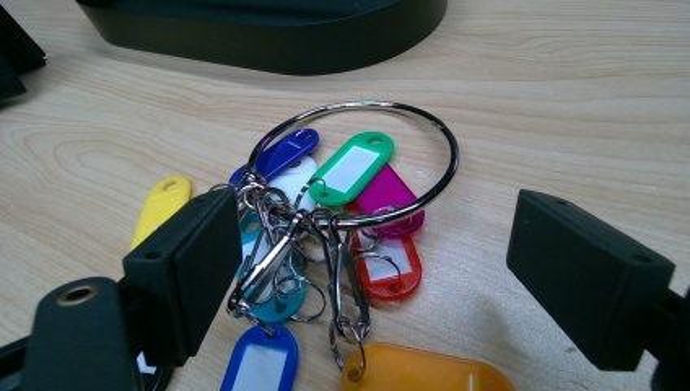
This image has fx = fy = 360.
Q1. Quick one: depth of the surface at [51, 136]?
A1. Roughly 8.2 inches from the viewpoint.

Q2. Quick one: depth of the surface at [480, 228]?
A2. Roughly 5.1 inches from the viewpoint.

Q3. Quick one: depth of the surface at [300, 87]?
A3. Roughly 7.8 inches from the viewpoint.

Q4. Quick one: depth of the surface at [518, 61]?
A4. Roughly 7.2 inches from the viewpoint.

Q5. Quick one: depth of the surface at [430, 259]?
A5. Roughly 4.9 inches from the viewpoint.

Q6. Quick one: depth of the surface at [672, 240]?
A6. Roughly 4.6 inches from the viewpoint.

